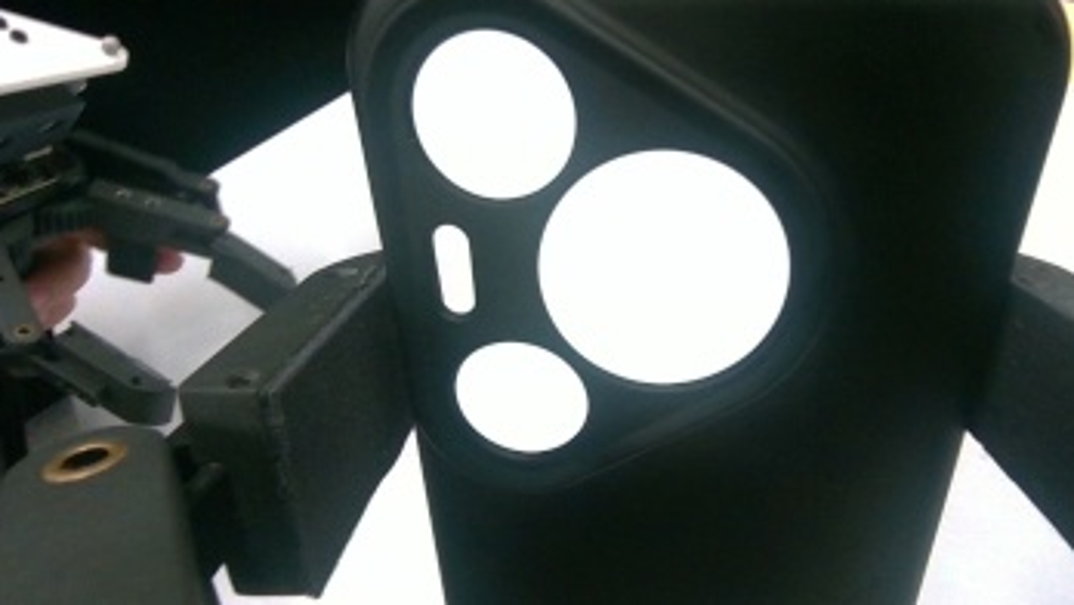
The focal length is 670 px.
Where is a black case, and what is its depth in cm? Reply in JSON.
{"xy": [708, 538], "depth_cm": 8.9}
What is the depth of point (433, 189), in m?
0.076
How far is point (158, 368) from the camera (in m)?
0.367
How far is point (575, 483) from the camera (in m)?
0.088
